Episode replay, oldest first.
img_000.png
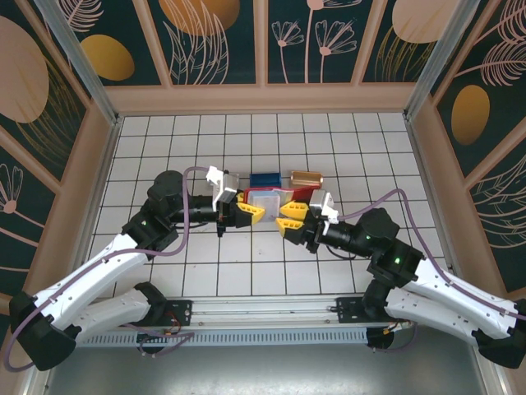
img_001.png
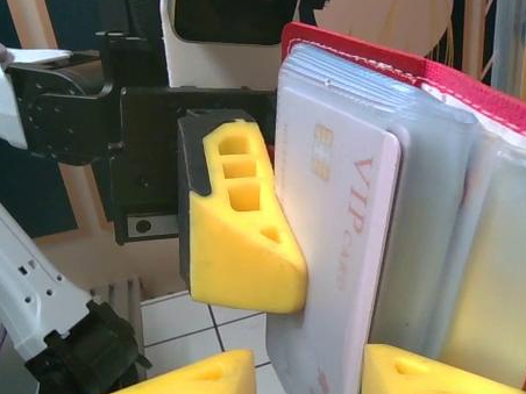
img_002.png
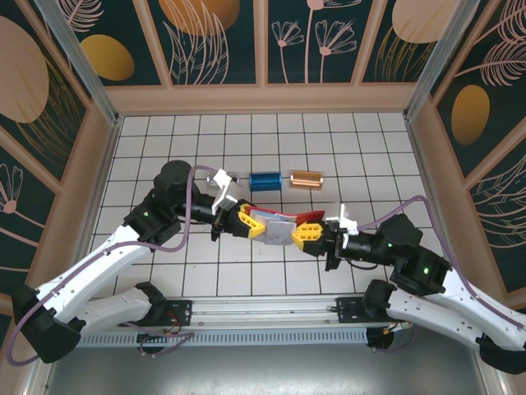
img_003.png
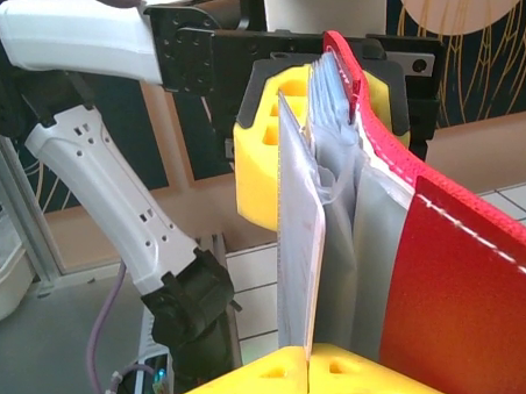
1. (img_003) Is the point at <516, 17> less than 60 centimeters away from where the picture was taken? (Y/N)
N
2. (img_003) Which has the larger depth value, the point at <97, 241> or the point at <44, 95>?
The point at <97, 241>.
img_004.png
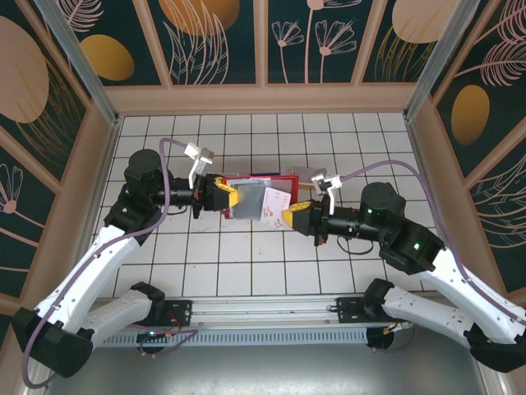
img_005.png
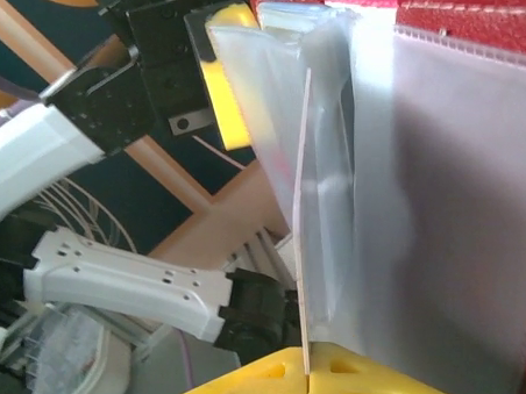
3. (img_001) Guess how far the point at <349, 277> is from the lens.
It's about 9.3 centimeters away.
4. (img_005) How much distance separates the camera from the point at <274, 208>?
83.6 centimeters or so.
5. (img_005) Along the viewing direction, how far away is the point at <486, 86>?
It's 7.2 centimeters away.
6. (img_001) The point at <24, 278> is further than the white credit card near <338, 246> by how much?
32.0 centimeters farther.
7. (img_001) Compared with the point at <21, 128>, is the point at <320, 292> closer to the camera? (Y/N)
Y
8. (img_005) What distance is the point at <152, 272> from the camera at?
Roughly 48.0 centimeters.
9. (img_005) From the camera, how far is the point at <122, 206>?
That's 76.6 centimeters.
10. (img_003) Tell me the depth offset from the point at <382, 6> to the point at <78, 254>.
The gap is 62.0 centimeters.
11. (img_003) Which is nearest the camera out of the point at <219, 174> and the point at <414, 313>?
The point at <414, 313>, it seems.
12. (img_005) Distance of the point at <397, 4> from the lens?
8.9 centimeters or so.
